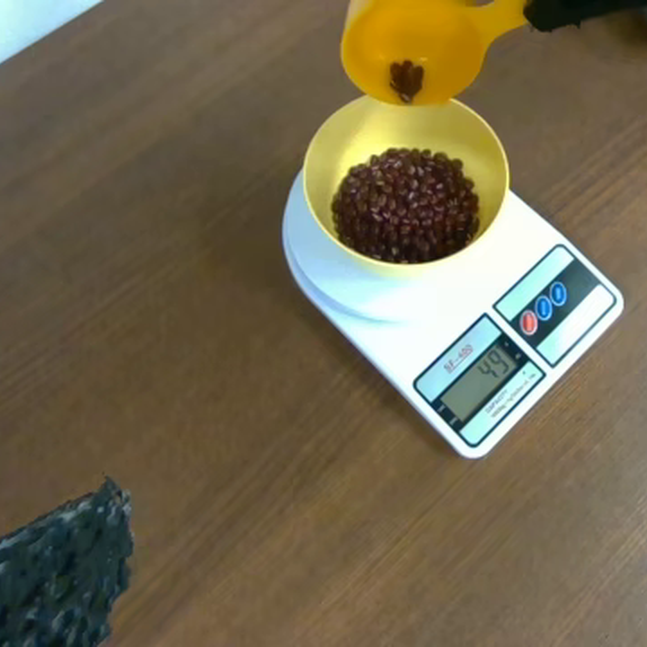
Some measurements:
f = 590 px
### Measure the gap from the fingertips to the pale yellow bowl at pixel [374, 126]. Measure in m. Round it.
0.32

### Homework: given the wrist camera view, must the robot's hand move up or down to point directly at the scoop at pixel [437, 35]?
up

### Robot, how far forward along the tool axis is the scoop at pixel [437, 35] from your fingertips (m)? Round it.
0.22

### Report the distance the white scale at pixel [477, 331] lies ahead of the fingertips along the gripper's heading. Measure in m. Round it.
0.26

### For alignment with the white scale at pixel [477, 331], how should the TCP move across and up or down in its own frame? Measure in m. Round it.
right: 0.04, then down: 0.10

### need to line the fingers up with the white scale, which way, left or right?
right

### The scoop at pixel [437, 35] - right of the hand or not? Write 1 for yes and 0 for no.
1

